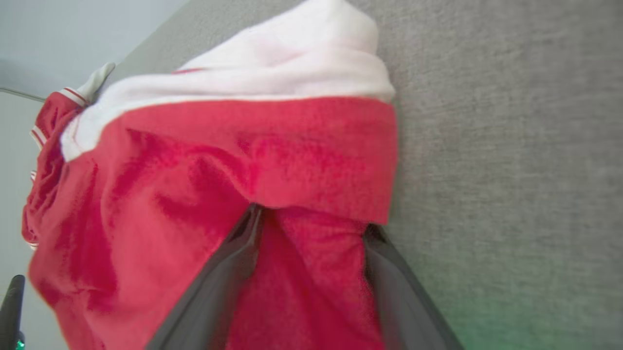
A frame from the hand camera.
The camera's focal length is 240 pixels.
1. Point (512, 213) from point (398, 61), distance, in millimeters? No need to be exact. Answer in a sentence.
My estimate is 67 mm.
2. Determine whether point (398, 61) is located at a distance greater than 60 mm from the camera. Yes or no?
yes
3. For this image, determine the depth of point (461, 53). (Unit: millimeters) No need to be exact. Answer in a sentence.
The depth is 83 mm.
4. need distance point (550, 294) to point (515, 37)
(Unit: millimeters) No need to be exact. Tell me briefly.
Looks like 79 mm.
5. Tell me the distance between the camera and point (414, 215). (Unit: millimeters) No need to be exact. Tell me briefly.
Depth: 84 mm.
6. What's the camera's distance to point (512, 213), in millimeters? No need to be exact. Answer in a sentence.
It's about 69 mm away.
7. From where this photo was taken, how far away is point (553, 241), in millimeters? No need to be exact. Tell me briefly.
Depth: 64 mm.
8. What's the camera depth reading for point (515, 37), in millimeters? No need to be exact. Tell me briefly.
About 75 mm.
